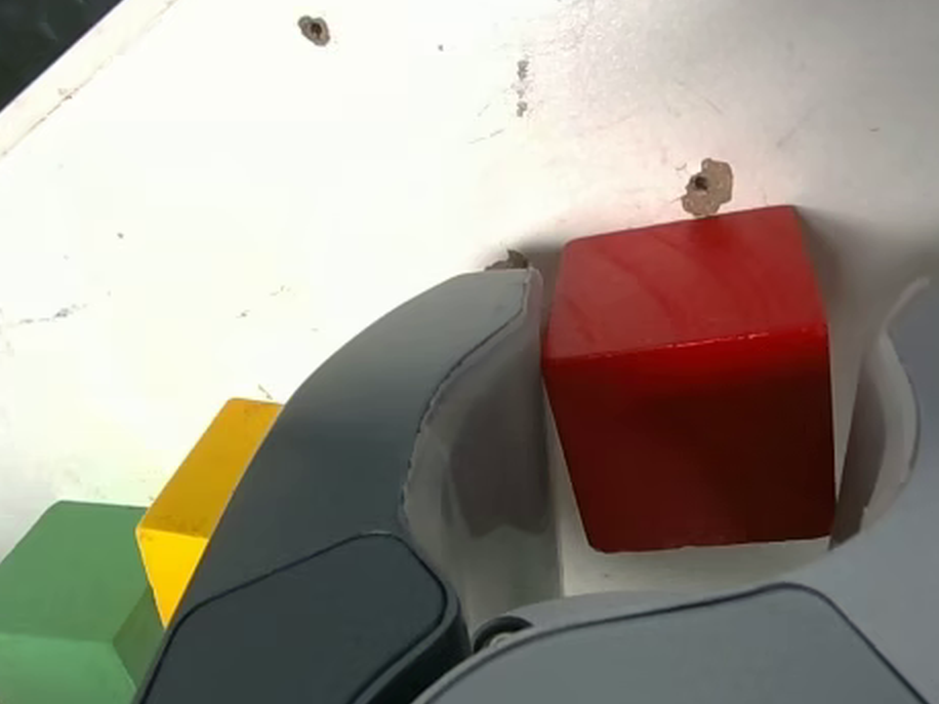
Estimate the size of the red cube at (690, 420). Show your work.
True span ≈ 5.3 cm
Endpoints: (676, 223), (699, 544)
Span in pixels = √((699 − 676)² + (544 − 223)²) = 322 px
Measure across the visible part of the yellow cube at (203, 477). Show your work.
True span ≈ 4.2 cm
Endpoints: (150, 581), (243, 401)
Span in pixels = √((243 − 150)² + (581 − 401)²) = 203 px
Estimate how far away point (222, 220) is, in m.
0.153
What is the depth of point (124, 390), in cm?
18.1
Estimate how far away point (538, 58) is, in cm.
12.9
